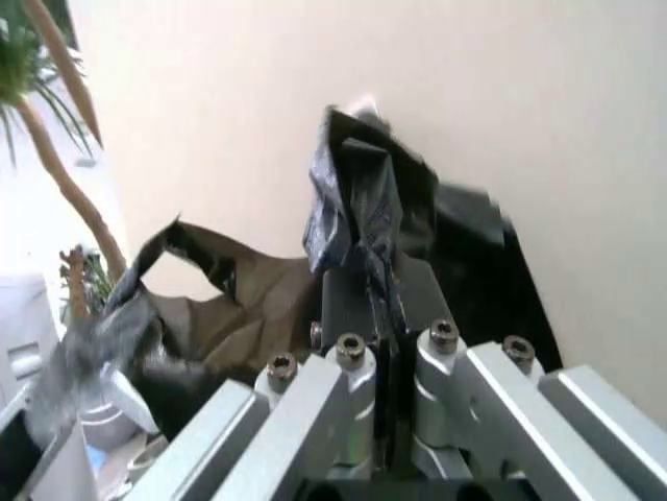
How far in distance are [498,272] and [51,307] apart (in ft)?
4.443

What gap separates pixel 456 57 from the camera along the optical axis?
0.451 meters

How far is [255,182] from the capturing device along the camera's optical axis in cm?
58.8

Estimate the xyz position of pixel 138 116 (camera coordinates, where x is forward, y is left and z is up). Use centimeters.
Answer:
(70.5, 40.2, 21.2)

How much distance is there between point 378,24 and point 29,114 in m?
1.544

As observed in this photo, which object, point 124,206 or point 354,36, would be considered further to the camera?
point 124,206

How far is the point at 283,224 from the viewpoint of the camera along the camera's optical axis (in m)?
0.572

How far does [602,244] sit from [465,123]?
19.6 centimetres

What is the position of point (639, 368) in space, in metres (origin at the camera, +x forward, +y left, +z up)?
(0.394, -0.362, -0.103)

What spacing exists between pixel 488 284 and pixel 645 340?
0.203 metres

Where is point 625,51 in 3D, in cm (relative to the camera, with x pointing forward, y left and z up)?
(38.2, -33.5, 17.0)

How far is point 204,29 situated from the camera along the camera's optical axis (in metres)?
0.623

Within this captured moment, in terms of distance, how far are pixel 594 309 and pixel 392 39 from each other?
371mm

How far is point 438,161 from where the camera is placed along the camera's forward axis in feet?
1.543

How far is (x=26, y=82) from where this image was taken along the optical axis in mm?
1367

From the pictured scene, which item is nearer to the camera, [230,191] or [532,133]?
[532,133]

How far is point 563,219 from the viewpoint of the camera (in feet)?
1.366

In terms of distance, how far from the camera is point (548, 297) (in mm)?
428

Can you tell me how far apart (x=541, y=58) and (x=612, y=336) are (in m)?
0.266

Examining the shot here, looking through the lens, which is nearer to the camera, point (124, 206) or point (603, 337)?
point (603, 337)

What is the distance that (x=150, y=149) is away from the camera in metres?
0.692
